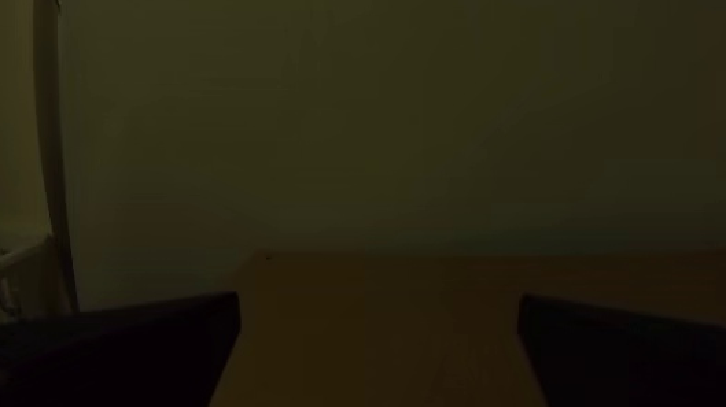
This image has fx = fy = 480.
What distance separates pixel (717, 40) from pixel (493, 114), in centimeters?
32.9 cm
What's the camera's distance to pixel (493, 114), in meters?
0.539 m
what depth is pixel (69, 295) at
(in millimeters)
743 mm
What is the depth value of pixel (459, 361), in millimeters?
342 mm
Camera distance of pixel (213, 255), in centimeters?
65.2 cm
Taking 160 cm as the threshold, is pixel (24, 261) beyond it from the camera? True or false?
false
